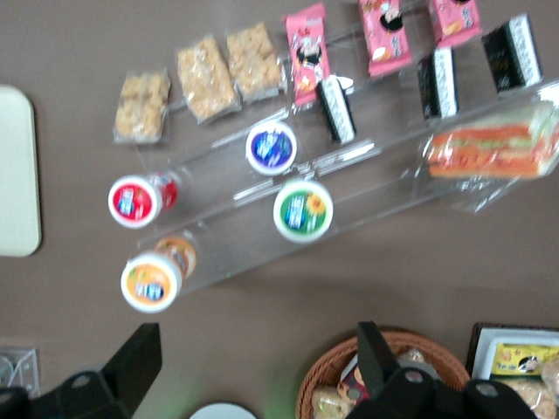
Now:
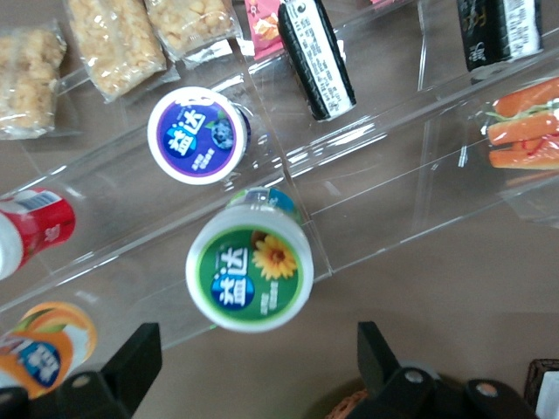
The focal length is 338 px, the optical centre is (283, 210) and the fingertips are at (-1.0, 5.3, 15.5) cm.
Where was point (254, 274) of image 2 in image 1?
[305, 212]
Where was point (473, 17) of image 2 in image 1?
[424, 92]
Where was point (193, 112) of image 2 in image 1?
[271, 135]
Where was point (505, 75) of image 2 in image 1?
[442, 125]
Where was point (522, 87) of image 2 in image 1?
[447, 132]
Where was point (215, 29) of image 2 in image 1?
[272, 83]
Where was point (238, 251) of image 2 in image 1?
[299, 201]
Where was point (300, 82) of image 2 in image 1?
[326, 121]
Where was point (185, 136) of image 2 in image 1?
[265, 148]
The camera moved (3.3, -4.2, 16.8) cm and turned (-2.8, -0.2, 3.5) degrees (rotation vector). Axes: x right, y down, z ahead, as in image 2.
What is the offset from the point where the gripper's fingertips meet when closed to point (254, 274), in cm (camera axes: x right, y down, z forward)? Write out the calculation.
Match in image 1: (305, 212)
Lens distortion: small
Without the rotation = (305, 212) rotated by (2.8, 0.2, -3.5) degrees = (306, 194)
Parallax in y = 194 - 274 = -80 px
Pixels from centre = 194 - 210 = -16 px
Depth = (focal length * move down - pixels from centre * move ahead) / parallax = (338 * (-4.2) - (-16) * 16.8) / (-80) = (-1419.6 - (-268.8)) / (-80) = -1150.8 / (-80) = 14.4 cm
Right of the camera = (x - centre x) * depth / focal length = (254 - 283) * 14.4 / 338 = -1.2 cm
Down from the camera = (y - centre y) * depth / focal length = (274 - 210) * 14.4 / 338 = 2.7 cm
Offset = (right, down, depth) - fingertips = (-1.2, 2.7, 14.4) - (-1.0, 5.3, 15.5) = (-0.2, -2.6, -1.1) cm
If I closed now, would that point be between the fingertips? no
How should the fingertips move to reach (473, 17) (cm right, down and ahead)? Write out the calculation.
Match in image 1: (424, 92)
Lens distortion: small
Without the rotation = (424, 92) rotated by (2.8, 0.2, -3.5) degrees = (420, 64)
Parallax in x = 420 - 473 = -53 px
Pixels from centre = 420 - 283 = 137 px
Depth = (focal length * move right - pixels from centre * move ahead) / parallax = (338 * 3.3 - 137 * 16.8) / (-53) = (1115.4 - 2301.6) / (-53) = -1186.2 / (-53) = 22.4 cm
Right of the camera: about 12.8 cm
Down from the camera: about -13.0 cm
Offset = (right, down, depth) - fingertips = (12.8, -13.0, 22.4) - (-1.0, 5.3, 15.5) = (13.8, -18.3, 6.9) cm
If I closed now, would that point be between the fingertips? no
